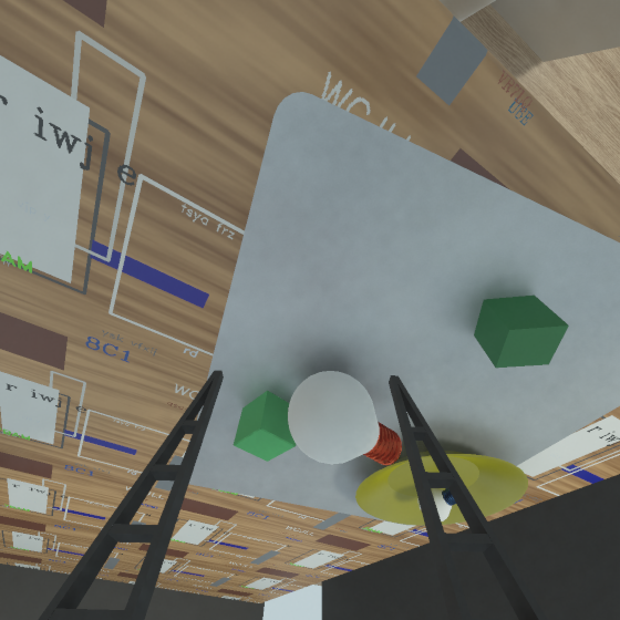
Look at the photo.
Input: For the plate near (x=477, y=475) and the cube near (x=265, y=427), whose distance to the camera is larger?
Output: I think the plate.
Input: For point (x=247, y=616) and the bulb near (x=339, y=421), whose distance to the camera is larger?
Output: I think point (x=247, y=616).
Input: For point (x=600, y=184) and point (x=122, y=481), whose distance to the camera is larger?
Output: I think point (x=122, y=481).
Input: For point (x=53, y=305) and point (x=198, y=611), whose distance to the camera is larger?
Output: I think point (x=198, y=611).
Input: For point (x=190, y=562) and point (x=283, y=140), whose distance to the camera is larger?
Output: I think point (x=190, y=562).
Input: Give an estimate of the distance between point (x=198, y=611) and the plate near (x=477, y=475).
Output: It comes to 0.786 meters.
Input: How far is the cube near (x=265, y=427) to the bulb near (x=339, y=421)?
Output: Somewhere around 0.063 meters.
